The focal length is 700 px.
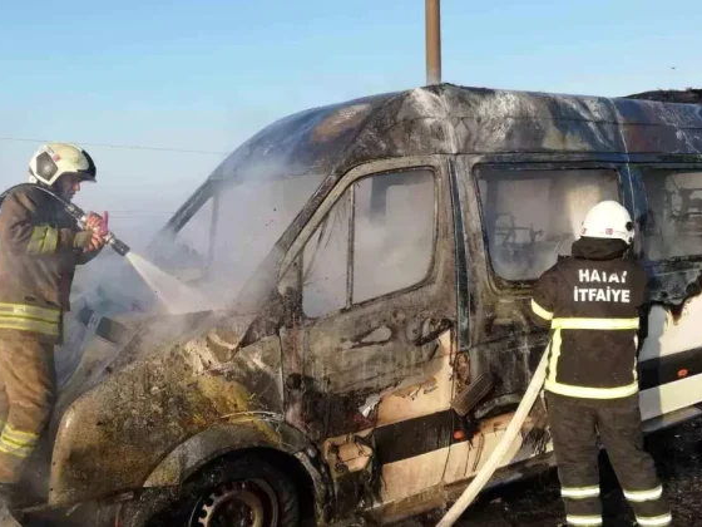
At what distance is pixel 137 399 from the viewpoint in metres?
3.26

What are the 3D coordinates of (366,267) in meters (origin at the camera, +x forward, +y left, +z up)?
(3.80, -0.09, -0.02)

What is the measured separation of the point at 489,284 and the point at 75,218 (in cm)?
251

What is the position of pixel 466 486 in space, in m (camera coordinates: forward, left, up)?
(4.17, -0.69, -1.33)

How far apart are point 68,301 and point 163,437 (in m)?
1.36

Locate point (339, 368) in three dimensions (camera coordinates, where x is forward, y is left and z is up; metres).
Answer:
(3.64, 0.06, -0.55)

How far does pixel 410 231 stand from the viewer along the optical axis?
4083mm

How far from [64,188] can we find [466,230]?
8.10 feet

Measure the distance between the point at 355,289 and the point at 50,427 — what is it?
1.87 meters

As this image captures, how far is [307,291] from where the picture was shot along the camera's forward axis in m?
3.59

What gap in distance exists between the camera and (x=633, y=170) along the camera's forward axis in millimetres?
4970

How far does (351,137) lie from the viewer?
3.92m

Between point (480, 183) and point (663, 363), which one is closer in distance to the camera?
point (480, 183)

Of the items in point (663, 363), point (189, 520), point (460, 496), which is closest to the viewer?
point (189, 520)

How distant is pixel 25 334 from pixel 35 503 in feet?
3.33

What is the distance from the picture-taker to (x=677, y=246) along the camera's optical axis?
5267 mm

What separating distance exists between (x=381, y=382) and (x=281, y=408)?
0.58m

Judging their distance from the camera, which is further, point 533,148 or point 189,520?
point 533,148

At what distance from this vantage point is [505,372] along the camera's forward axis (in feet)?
13.7

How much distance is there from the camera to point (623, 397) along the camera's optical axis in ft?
12.0

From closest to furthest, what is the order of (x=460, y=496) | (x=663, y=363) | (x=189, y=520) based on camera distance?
(x=189, y=520)
(x=460, y=496)
(x=663, y=363)

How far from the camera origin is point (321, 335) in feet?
11.8

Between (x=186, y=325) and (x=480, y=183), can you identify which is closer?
(x=186, y=325)
